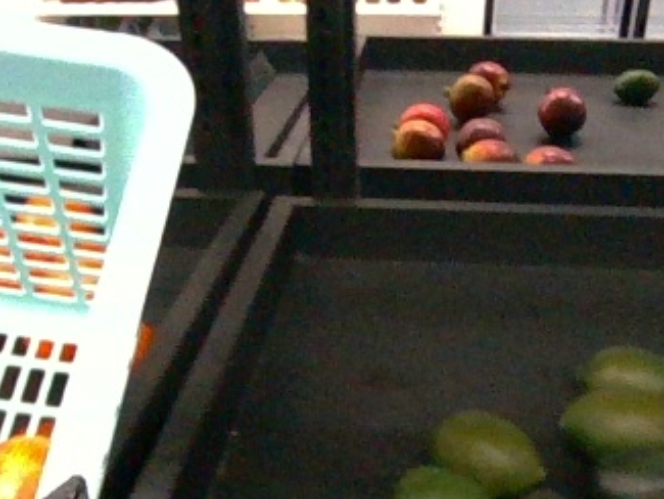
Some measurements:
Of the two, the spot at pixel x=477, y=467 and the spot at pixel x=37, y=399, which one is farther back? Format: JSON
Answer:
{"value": "spot at pixel x=477, y=467"}
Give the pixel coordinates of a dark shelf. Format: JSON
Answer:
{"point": [342, 428]}
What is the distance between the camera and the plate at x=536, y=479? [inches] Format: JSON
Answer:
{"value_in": null}
